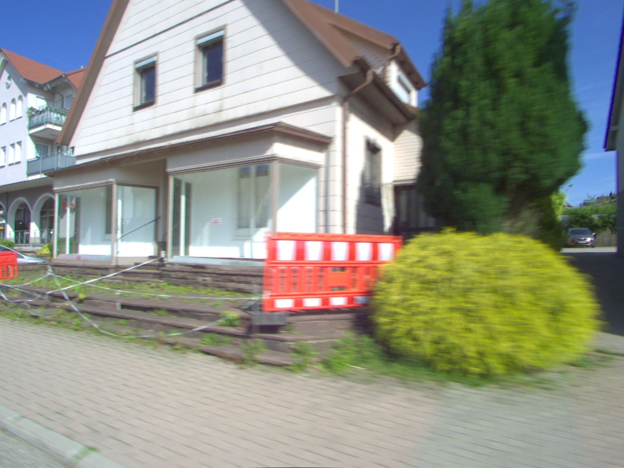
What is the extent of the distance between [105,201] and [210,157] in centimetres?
562

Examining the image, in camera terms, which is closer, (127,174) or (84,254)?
(127,174)

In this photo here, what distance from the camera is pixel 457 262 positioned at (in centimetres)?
436

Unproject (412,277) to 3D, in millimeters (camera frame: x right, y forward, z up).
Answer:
(1189, 4610, -503)

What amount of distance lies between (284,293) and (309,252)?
7.00 ft

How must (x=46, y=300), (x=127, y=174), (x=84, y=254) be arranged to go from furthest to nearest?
(x=84, y=254) → (x=127, y=174) → (x=46, y=300)

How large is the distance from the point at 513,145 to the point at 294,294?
4.17m

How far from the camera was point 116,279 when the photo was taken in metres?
9.05

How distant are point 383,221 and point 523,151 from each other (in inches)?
180

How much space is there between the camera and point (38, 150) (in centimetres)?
2423

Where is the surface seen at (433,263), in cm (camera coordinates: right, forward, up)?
(138, 445, -32)

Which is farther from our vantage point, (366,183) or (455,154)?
(366,183)

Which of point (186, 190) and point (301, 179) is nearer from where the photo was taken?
point (301, 179)

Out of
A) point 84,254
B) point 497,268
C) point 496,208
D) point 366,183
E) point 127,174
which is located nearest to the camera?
point 497,268

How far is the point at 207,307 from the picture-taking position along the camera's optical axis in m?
5.89

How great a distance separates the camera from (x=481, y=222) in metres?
5.73

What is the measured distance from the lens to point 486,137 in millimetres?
5579

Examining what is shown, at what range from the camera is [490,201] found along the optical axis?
18.7ft

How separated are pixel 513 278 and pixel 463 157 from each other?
2.24 meters

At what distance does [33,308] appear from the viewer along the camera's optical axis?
7.45 metres

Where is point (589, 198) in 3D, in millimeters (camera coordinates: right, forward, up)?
(46430, 66521, 5674)

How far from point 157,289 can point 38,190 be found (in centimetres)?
2444

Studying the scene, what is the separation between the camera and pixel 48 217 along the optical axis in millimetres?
29392
